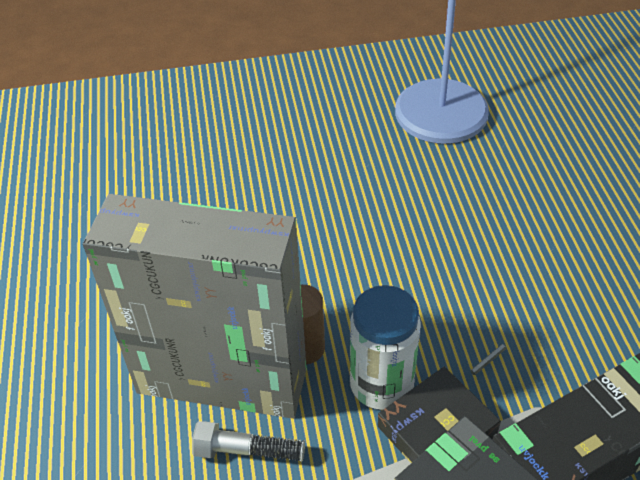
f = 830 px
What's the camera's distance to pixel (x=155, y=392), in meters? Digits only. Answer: 0.812
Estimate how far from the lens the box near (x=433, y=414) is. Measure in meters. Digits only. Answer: 0.766
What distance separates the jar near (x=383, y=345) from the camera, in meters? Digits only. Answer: 0.723
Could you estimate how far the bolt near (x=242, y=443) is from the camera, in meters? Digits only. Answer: 0.755
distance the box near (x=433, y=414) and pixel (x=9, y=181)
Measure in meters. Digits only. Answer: 0.605
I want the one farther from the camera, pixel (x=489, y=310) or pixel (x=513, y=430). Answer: pixel (x=489, y=310)
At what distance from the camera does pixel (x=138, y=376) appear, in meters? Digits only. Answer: 0.794
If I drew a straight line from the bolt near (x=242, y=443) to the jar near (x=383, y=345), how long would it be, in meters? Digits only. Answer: 0.161
